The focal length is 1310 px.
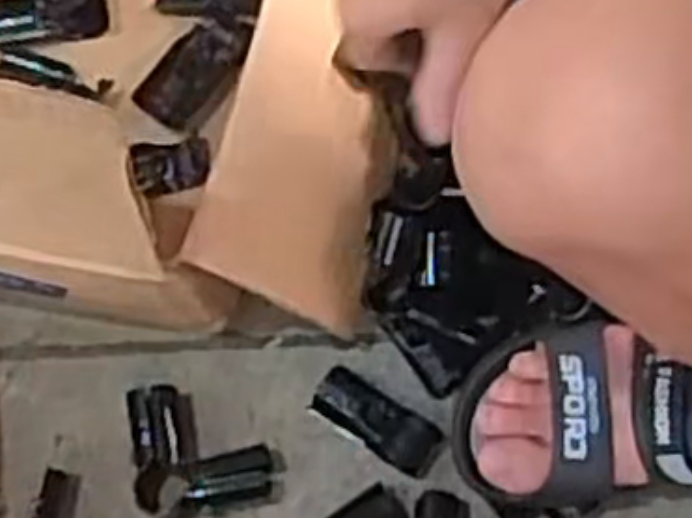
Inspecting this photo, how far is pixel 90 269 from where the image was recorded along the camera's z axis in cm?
74.7

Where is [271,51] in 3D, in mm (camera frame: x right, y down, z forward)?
(-44, -122, 774)

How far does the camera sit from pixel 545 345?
77.7 centimetres

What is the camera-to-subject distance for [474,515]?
0.805m

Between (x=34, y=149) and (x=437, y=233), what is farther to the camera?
(x=437, y=233)

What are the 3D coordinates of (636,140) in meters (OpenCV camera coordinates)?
(0.092, -0.038, 0.409)

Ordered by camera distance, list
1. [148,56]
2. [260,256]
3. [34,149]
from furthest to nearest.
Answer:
[148,56]
[260,256]
[34,149]

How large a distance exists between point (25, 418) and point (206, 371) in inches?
4.70

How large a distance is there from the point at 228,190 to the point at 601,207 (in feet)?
1.162

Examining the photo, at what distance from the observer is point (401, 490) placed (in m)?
0.815

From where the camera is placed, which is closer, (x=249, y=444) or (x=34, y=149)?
(x=34, y=149)

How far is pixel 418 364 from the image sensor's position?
836 millimetres

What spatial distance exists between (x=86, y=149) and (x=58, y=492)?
265 mm

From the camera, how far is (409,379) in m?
0.842

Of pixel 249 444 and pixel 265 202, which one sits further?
pixel 249 444

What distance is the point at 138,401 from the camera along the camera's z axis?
32.91 inches

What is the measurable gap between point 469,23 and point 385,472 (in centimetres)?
33.3

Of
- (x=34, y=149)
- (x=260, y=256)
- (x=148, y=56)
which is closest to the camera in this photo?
(x=34, y=149)

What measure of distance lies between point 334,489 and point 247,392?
8.9 cm

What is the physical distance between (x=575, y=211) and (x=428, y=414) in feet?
1.411

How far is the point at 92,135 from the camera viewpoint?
0.638m

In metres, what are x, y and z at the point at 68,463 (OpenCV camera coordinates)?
(-0.176, 0.129, 0.848)

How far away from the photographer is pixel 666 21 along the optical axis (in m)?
0.420
